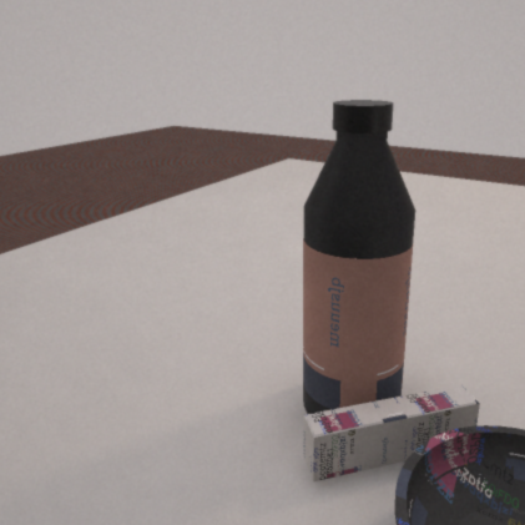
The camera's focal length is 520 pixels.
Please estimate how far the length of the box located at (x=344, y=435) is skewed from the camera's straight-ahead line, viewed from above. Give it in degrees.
78

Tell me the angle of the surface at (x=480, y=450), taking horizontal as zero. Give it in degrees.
68

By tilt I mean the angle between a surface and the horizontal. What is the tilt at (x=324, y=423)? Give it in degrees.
0

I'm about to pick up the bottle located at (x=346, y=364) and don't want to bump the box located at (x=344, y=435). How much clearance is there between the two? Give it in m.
0.008

